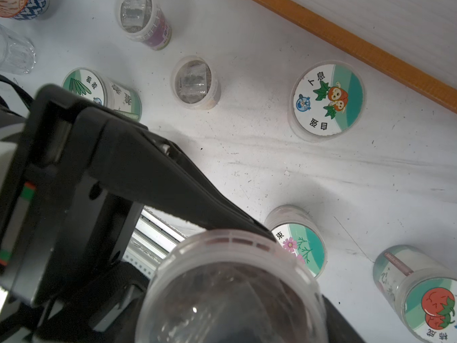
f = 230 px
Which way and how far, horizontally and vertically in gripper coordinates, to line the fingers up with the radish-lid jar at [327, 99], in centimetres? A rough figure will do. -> The sideways and vertical offset from the gripper's axis to the radish-lid jar at [327, 99] is 11cm to the right and 5cm up.
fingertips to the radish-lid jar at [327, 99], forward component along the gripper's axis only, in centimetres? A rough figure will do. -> Roughly 21cm ahead of the tips.
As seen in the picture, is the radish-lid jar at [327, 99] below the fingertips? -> No.
